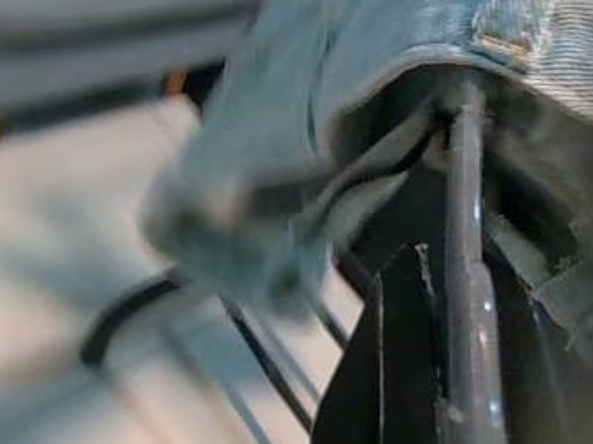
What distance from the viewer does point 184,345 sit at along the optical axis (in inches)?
39.67

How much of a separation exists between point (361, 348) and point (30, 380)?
92.4 cm

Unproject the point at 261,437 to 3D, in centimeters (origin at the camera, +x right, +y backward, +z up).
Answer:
(-4.2, -94.9, -27.6)

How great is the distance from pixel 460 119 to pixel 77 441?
34.91 inches

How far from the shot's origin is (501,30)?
0.105 m

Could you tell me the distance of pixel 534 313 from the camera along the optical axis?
0.278ft

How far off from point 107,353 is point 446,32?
92.9cm

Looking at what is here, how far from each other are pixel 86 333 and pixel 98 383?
0.075 meters

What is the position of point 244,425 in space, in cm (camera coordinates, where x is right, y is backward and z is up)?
(-6.5, -95.5, -26.1)

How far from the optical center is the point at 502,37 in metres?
0.105

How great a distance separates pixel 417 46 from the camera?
0.108m

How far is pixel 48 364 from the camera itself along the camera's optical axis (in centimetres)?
94.3

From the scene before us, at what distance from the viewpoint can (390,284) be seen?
0.310 ft

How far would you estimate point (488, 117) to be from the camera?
4.24 inches
